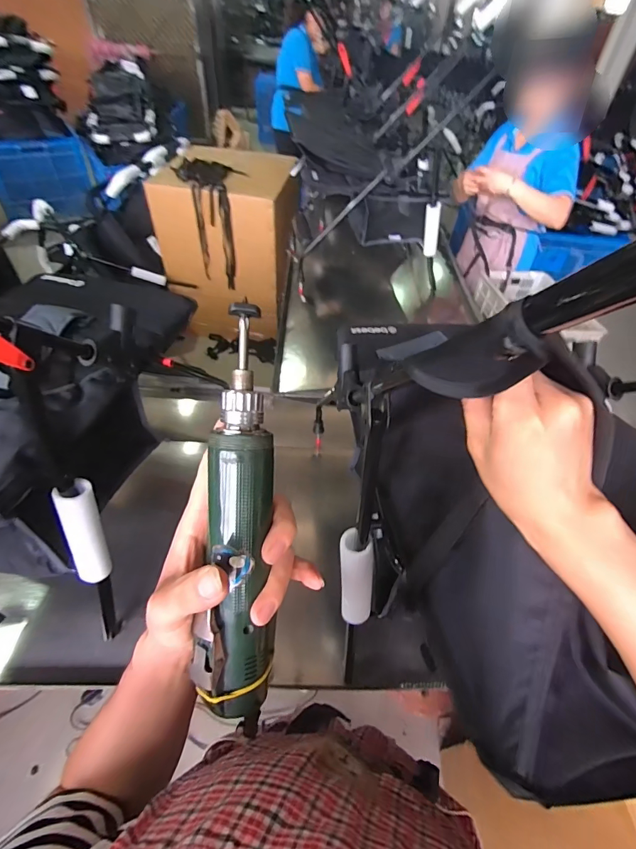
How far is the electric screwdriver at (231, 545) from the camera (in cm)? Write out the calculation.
Edge pixels: (254, 307), (228, 720)
Real size across the view ≈ 26.0 cm
Apparent size = √((254 - 228)² + (720 - 307)²) = 414 px
Focal length ≈ 400 px
Distance = focal length × real size / apparent size = 400 × 26.0 / 414 = 25.1 cm
